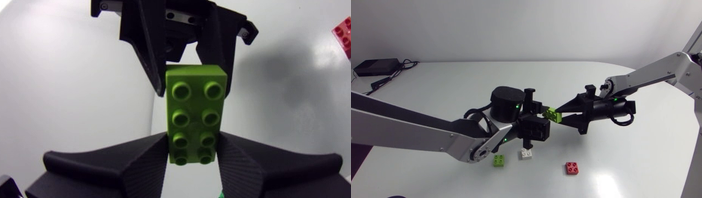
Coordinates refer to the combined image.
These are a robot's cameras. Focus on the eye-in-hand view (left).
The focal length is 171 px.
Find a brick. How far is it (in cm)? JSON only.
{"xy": [196, 119], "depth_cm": 9.7}
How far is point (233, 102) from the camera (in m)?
0.286
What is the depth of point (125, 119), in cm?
68.1
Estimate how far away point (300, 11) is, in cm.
19.2
